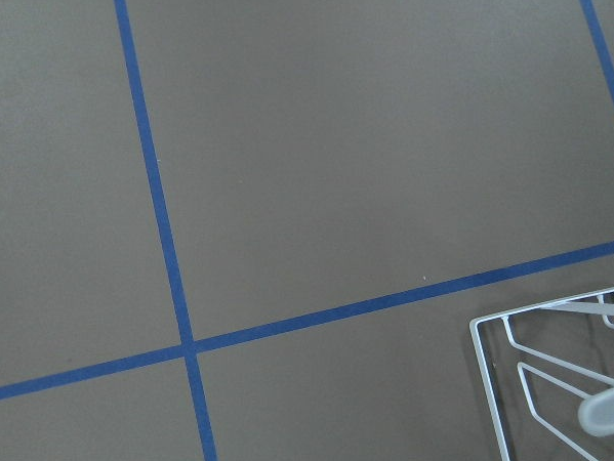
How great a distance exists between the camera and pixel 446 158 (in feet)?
1.338

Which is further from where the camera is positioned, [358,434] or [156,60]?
[156,60]

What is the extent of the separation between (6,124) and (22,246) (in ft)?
0.365

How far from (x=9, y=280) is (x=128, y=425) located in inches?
6.36

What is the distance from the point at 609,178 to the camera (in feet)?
1.317

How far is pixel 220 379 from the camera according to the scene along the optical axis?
0.395m

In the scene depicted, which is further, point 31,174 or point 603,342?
point 31,174

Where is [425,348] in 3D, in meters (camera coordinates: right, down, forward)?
(0.098, 0.097, 0.391)

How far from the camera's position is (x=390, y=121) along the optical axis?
41.3cm

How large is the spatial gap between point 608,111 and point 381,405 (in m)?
0.317

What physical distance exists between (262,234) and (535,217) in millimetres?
231

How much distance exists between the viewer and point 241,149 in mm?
415

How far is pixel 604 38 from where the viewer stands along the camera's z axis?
0.414 meters

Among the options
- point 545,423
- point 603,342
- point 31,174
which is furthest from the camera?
point 31,174

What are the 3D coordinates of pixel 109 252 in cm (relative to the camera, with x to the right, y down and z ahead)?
(-17.0, 1.9, 41.0)

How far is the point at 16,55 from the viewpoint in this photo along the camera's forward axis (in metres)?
0.430

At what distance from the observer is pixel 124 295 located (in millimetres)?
405

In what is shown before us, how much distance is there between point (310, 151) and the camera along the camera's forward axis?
412 mm

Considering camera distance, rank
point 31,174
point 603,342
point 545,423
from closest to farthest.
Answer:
point 545,423, point 603,342, point 31,174

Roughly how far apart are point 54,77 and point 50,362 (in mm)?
251

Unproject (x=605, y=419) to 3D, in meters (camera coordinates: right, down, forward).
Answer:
(0.145, 0.092, 0.229)

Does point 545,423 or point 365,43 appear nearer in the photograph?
point 545,423

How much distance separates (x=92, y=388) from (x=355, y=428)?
220 mm
